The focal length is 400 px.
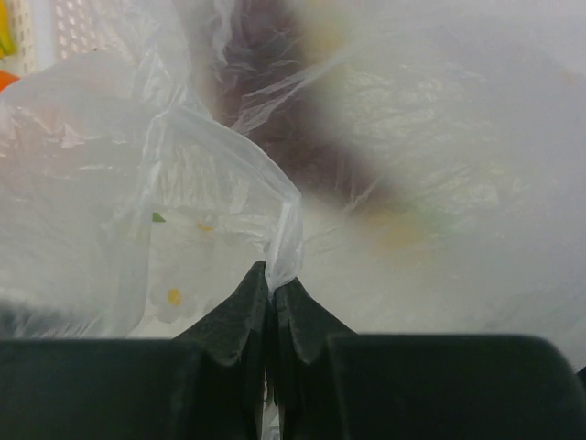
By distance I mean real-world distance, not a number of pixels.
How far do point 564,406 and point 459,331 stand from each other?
0.265 m

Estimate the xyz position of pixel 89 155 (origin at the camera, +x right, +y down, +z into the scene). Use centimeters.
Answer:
(-10.3, -3.3, 19.6)

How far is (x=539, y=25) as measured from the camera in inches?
9.76

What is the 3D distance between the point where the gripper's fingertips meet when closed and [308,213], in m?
0.155

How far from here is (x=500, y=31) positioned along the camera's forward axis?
10.02 inches

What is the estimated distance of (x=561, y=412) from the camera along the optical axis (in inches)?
1.16

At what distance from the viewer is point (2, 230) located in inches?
7.18

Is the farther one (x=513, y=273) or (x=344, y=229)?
(x=344, y=229)

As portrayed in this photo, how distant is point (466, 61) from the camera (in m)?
0.262

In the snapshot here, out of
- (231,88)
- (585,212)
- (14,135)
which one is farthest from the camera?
(231,88)

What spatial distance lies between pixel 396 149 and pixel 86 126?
0.632ft

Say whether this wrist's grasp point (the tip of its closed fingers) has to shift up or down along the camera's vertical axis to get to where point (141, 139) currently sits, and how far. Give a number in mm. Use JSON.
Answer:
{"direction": "up", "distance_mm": 59}

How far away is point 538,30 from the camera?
0.815 feet

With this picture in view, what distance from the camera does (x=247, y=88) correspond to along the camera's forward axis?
30.5 cm

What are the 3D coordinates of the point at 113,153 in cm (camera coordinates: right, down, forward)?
(-9.2, -3.4, 19.9)

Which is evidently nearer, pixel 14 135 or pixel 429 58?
pixel 14 135

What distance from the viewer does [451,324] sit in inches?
10.72

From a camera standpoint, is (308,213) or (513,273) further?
(308,213)

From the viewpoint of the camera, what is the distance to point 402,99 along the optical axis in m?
0.275

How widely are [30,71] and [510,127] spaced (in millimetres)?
423

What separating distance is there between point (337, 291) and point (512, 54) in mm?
194

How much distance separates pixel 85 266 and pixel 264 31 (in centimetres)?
21.3

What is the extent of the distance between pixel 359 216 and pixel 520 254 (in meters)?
0.105

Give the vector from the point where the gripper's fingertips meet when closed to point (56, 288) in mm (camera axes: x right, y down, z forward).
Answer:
(-109, 16, 43)

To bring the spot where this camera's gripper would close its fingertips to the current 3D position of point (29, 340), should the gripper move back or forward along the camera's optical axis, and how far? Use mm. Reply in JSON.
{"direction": "back", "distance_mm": 118}

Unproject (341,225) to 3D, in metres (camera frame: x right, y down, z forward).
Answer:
(0.035, 0.004, 0.296)

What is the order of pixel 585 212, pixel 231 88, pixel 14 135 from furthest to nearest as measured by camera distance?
pixel 231 88 > pixel 585 212 > pixel 14 135
